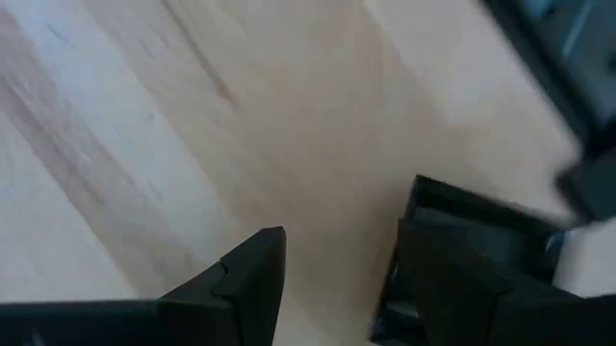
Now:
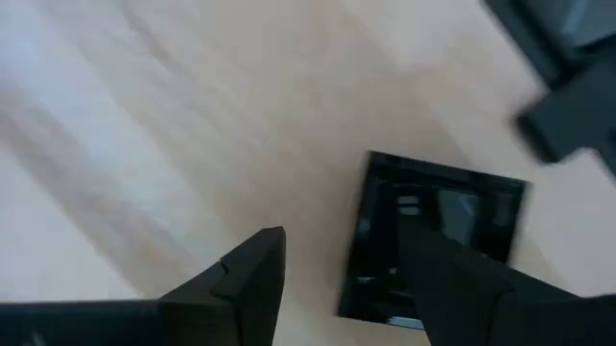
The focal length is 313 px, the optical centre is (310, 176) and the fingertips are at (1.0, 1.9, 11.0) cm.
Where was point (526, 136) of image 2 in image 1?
[566, 195]
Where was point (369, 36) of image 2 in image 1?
[422, 90]
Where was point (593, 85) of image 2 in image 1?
out of view
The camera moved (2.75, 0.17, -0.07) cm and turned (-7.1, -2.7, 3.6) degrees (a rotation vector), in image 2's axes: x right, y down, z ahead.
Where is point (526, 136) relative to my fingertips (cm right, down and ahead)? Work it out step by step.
Same point in image 1: (566, 195)
Lens distortion: small
With the camera's turn undone = (566, 195) rotated by (7.1, 2.7, -3.6) degrees = (592, 139)
Parallax in x = 592 − 526 = 66 px
Pixels from centre = 592 − 310 = 282 px
Depth = (focal length × move right − pixels from centre × move ahead) ÷ parallax = (313 × 2.75 − 282 × (-0.07)) ÷ 66 = (860.75 − (-19.74)) ÷ 66 = 880.49 ÷ 66 = 13.3 cm
Right of the camera = (x − centre x) × depth ÷ focal length = (526 − 310) × 13.3 ÷ 313 = 9.2 cm
Down from the camera = (y − centre y) × depth ÷ focal length = (136 − 176) × 13.3 ÷ 313 = -1.7 cm
Offset = (right, down, depth) − fingertips = (9.2, -1.7, 13.3) − (1.0, 1.9, 11.0) = (8.2, -3.6, 2.3) cm
Between the fingers? no
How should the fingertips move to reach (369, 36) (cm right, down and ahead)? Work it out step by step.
Same point in image 1: (422, 90)
Lens distortion: small
With the camera's turn undone = (422, 90) rotated by (7.1, 2.7, -3.6) degrees = (437, 37)
Parallax in x = 437 − 369 = 68 px
Pixels from centre = 437 − 310 = 127 px
Depth = (focal length × move right − pixels from centre × move ahead) ÷ parallax = (313 × 2.75 − 127 × (-0.07)) ÷ 68 = (860.75 − (-8.89)) ÷ 68 = 869.64 ÷ 68 = 12.8 cm
Right of the camera = (x − centre x) × depth ÷ focal length = (369 − 310) × 12.8 ÷ 313 = 2.4 cm
Down from the camera = (y − centre y) × depth ÷ focal length = (36 − 176) × 12.8 ÷ 313 = -5.7 cm
Offset = (right, down, depth) − fingertips = (2.4, -5.7, 12.8) − (1.0, 1.9, 11.0) = (1.4, -7.6, 1.8) cm
Between the fingers? no
